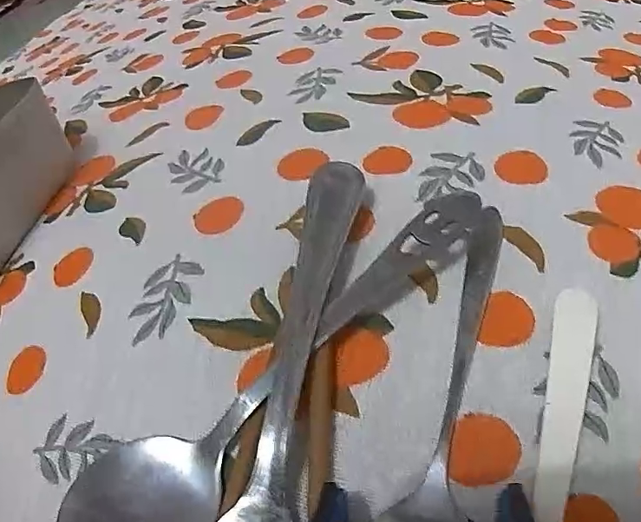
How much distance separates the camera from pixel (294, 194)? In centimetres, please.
Around 20.8 centimetres.
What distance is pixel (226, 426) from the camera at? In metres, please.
Around 0.145 metres.
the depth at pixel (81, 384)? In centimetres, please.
Around 16.8 centimetres.
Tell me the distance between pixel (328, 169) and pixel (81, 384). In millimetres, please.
Around 115 millimetres.
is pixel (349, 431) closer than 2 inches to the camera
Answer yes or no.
No.
